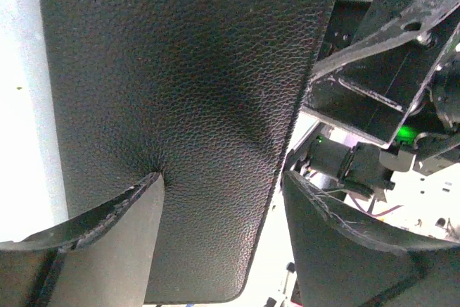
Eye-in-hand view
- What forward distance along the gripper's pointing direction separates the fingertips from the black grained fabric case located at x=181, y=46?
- 0.9 inches
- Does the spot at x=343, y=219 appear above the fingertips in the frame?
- no
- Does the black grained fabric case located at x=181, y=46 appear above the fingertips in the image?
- yes
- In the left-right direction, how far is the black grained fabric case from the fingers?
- 0.6 inches left
